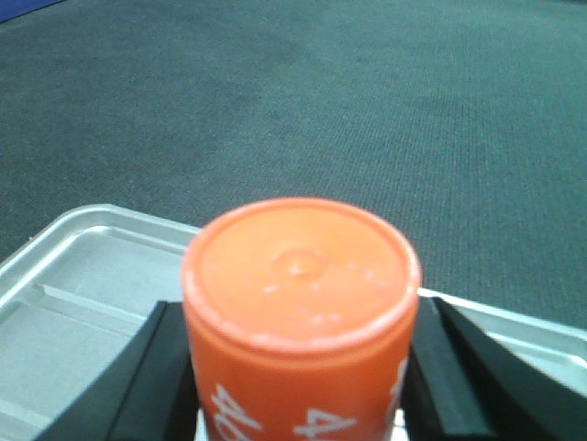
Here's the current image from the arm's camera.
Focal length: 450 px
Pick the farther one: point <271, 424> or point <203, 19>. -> Point <203, 19> is more distant.
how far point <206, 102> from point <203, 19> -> Around 0.207 m, point to point.
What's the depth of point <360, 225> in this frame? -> That's 0.091 m.
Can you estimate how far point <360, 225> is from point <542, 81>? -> Best guess: 0.394 m.
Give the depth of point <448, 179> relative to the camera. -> Around 0.266 m.
